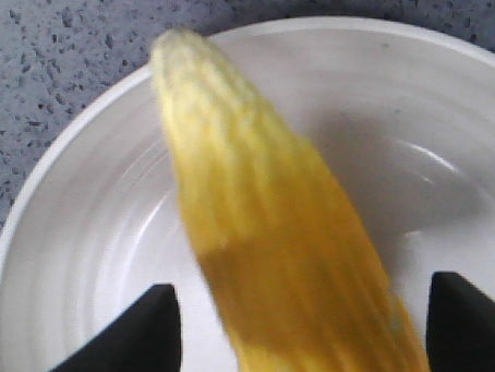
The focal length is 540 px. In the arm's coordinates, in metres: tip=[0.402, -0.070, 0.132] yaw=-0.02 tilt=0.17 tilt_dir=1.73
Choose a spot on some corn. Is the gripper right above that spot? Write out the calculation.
Corn: at (327, 345)
Where the gripper would land: (302, 312)
Gap right in the image ≈ 0.006 m
Gap up in the image ≈ -0.006 m
Image right, in the arm's axes = (cos(yaw), sin(yaw)) = (cos(-0.02), sin(-0.02)) = (1.000, -0.020)
Image up, in the arm's axes = (-sin(yaw), cos(yaw)) = (0.020, 1.000)
Move = gap right · image right + gap up · image up = 0.006 · (1.000, -0.020) + (-0.006) · (0.020, 1.000) = (0.006, -0.006) m
Target = tip + move = (0.402, -0.070) + (0.006, -0.006) = (0.408, -0.076) m
Length of the move = √(0.006² + (-0.006)²) = 0.008 m
Lined up (within 0.02 m)? 0.008 < 0.02, so yes
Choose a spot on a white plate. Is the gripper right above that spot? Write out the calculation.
White plate: at (478, 176)
Where the gripper would land: (302, 312)
Gap right in the image ≈ 0.052 m
Gap up in the image ≈ 0.022 m
Image right, in the arm's axes = (cos(yaw), sin(yaw)) = (cos(-0.02), sin(-0.02)) = (1.000, -0.020)
Image up, in the arm's axes = (-sin(yaw), cos(yaw)) = (0.020, 1.000)
Move = gap right · image right + gap up · image up = 0.052 · (1.000, -0.020) + 0.022 · (0.020, 1.000) = (0.052, 0.021) m
Target = tip + move = (0.402, -0.070) + (0.052, 0.021) = (0.454, -0.049) m
Length of the move = √(0.052² + 0.021²) = 0.056 m
Lined up (within 0.02 m)? 0.056 ≥ 0.02, so no
